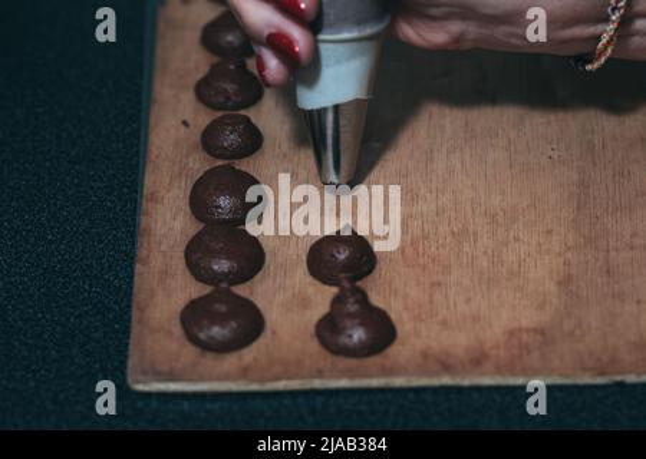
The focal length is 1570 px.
- which is nearer, the spot at (280, 309) or the spot at (81, 55)
- the spot at (280, 309)
- I'd like the distance from the camera to the melted chocolate at (221, 322).
- 55.1 centimetres
- Order the spot at (30, 79) and the metal tip by distance to the camera: which is closest?
- the metal tip
- Could you estimate how far the spot at (520, 350) is from the camera?
- 54.7 centimetres
